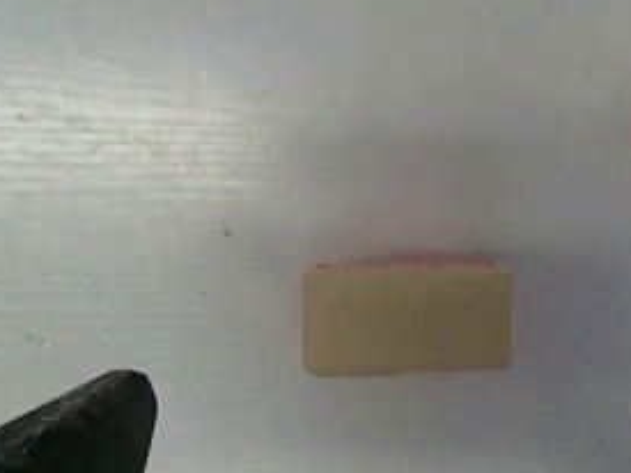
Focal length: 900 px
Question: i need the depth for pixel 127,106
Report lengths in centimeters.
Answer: Around 32.1 cm.

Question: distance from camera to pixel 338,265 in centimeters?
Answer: Around 32.6 cm.

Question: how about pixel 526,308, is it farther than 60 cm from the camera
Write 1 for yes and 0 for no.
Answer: 0

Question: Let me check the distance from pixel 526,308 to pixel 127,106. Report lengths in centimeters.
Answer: Around 15.8 cm.

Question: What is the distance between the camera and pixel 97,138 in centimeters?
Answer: Around 32.2 cm.

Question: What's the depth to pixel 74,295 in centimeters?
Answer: Around 32.6 cm.

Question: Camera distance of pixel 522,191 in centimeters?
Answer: Around 32.4 cm.

